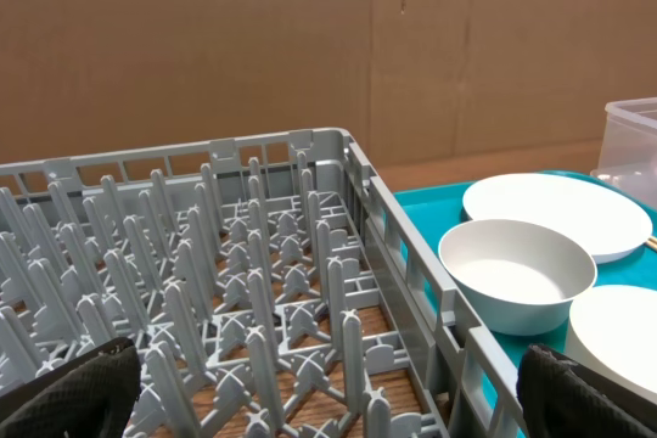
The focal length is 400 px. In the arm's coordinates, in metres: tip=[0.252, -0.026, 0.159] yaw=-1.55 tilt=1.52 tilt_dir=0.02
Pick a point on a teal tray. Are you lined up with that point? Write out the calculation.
Teal tray: at (644, 269)
Spot straight below the gripper: below the picture
Error right in the picture ≈ 0.291 m
Error up in the picture ≈ 0.237 m
Picture right, in the arm's axes = (cos(yaw), sin(yaw)) = (cos(-1.55), sin(-1.55)) = (0.021, -1.000)
Picture up, in the arm's axes = (-sin(yaw), cos(yaw)) = (1.000, 0.021)
Move = error right × picture right + error up × picture up = 0.291 × (0.021, -1.000) + 0.237 × (1.000, 0.021) = (0.243, -0.286) m
New position = tip + move = (0.252, -0.026) + (0.243, -0.286) = (0.495, -0.312) m
Distance to move = √(0.243² + (-0.286)²) = 0.375 m
Lined up (within 0.02 m)? 0.375 ≥ 0.02, so no
